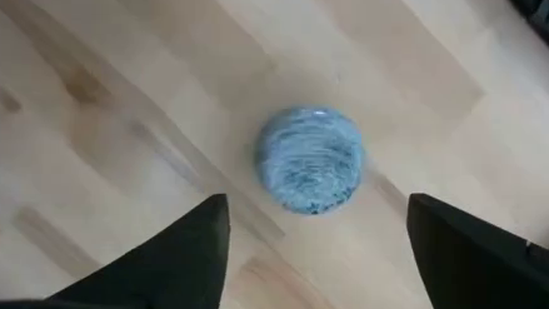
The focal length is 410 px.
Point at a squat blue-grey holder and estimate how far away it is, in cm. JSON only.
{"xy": [311, 159], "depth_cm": 23.7}
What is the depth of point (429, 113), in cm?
27.4
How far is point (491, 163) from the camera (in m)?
0.281
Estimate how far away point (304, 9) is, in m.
0.261
